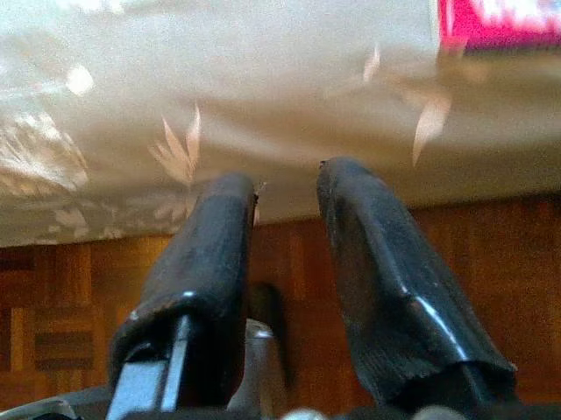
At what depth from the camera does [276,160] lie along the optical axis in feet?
1.102

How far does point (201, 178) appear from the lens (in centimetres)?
35.7

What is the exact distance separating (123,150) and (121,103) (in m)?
0.043

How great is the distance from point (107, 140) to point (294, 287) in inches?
19.60

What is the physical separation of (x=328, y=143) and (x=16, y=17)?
0.952ft

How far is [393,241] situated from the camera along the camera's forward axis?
0.201ft

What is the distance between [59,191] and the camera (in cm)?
36.7

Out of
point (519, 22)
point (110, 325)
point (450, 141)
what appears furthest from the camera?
point (110, 325)

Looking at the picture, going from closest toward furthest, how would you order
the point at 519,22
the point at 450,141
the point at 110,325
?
the point at 519,22 → the point at 450,141 → the point at 110,325

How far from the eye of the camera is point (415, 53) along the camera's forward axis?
0.270 metres

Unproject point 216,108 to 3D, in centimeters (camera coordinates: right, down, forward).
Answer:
(-5.2, -8.4, 29.7)

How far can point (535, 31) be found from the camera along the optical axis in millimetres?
260

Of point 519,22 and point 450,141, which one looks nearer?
point 519,22

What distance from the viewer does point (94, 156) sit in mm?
319

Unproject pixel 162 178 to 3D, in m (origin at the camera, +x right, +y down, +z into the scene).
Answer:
(-0.118, -0.029, 0.356)

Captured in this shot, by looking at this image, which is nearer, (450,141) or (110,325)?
(450,141)

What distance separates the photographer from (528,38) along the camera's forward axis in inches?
10.29

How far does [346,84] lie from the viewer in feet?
0.928

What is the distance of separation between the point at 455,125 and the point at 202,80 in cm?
21.8

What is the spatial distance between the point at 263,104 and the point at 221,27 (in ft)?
0.231

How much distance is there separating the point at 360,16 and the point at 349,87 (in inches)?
2.14

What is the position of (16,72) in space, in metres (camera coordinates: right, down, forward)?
(-0.225, -0.116, 0.299)
